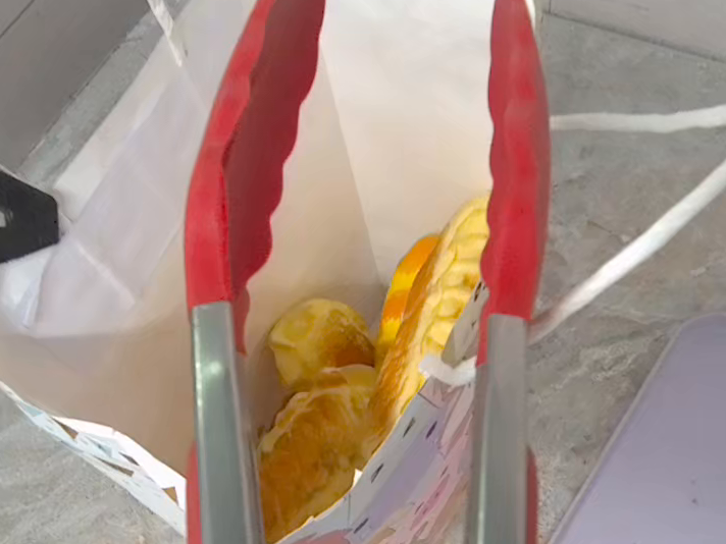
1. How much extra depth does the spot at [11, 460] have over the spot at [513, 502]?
~40.7 centimeters
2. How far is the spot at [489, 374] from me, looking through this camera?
~10.5 centimeters
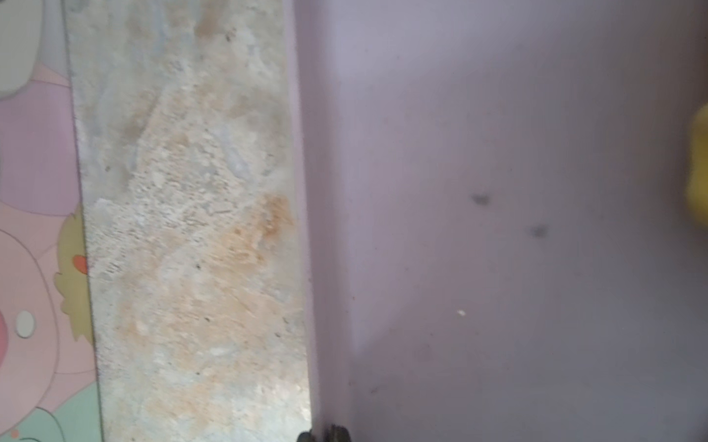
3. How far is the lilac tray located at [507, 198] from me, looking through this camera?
~8.9 centimeters
